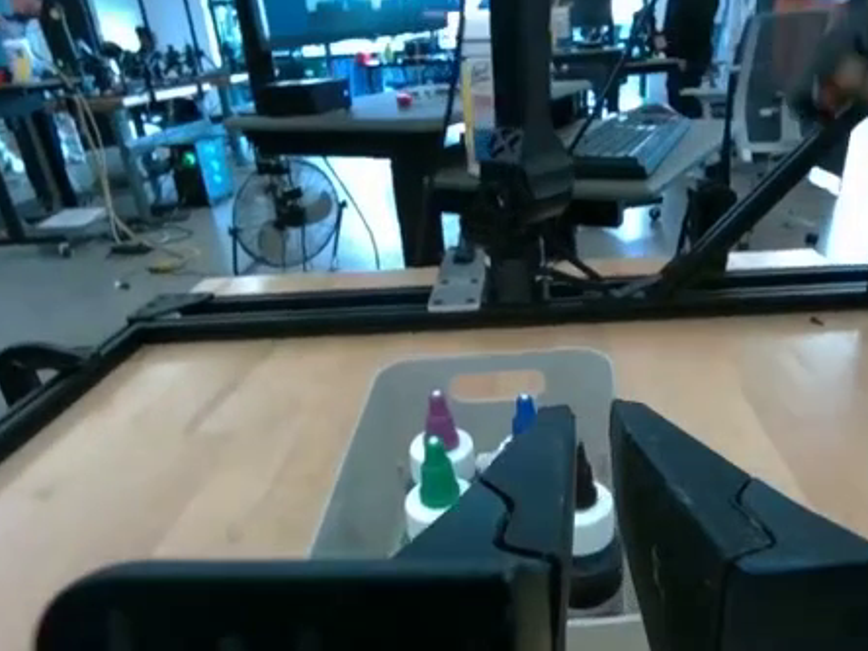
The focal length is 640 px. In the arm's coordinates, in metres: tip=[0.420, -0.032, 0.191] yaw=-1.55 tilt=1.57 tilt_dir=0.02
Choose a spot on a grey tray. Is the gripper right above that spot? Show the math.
Grey tray: pixel (362, 519)
Where the gripper would land: below the image
Offset right in the image ≈ -0.093 m
Offset up in the image ≈ 0.145 m
Image right, in the arm's axes = (cos(yaw), sin(yaw)) = (cos(-1.55), sin(-1.55)) = (0.021, -1.000)
Image up, in the arm's axes = (-sin(yaw), cos(yaw)) = (1.000, 0.021)
Move = offset right × image right + offset up × image up = -0.093 × (0.021, -1.000) + 0.145 × (1.000, 0.021) = (0.143, 0.096) m
Target = tip + move = (0.420, -0.032) + (0.143, 0.096) = (0.563, 0.064) m
Distance to move = √(0.143² + 0.096²) = 0.172 m
Lined up (within 0.02 m)? 0.172 ≥ 0.02, so no
